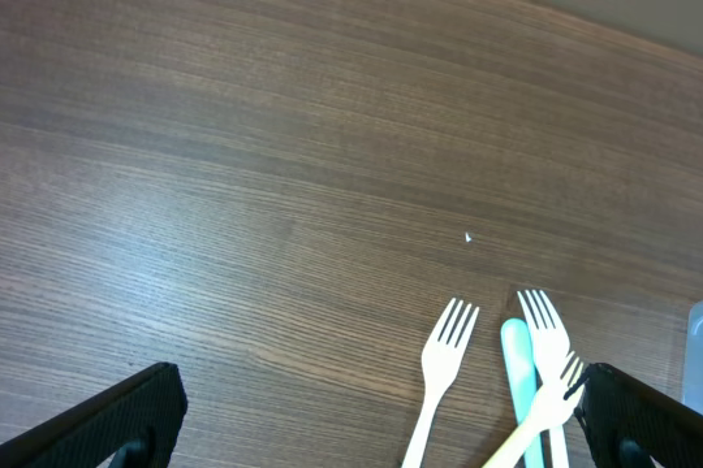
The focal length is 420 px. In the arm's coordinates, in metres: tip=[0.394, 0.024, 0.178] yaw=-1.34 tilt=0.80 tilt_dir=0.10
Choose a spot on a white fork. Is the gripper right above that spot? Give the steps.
White fork: at (447, 342)
Going straight down, the gripper lands at: (343, 382)
Gap right in the image ≈ 0.070 m
Gap up in the image ≈ 0.026 m
Image right, in the arm's axes = (cos(yaw), sin(yaw)) = (cos(-1.34), sin(-1.34)) = (0.229, -0.973)
Image up, in the arm's axes = (-sin(yaw), cos(yaw)) = (0.973, 0.229)
Move = gap right · image right + gap up · image up = 0.070 · (0.229, -0.973) + 0.026 · (0.973, 0.229) = (0.041, -0.062) m
New position = tip + move = (0.394, 0.024) + (0.041, -0.062) = (0.435, -0.038) m
Distance to move = √(0.041² + (-0.062)²) = 0.074 m
Lined up (within 0.02 m)? 0.074 ≥ 0.02, so no
